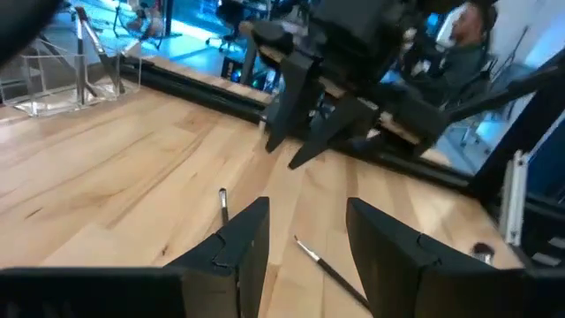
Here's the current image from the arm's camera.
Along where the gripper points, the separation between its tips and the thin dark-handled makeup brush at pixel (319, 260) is 5.6 inches.
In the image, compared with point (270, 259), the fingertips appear higher.
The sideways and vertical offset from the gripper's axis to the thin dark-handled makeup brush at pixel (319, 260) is 1.0 inches right and 5.4 inches down.
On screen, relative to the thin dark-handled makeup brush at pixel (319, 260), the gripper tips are higher.
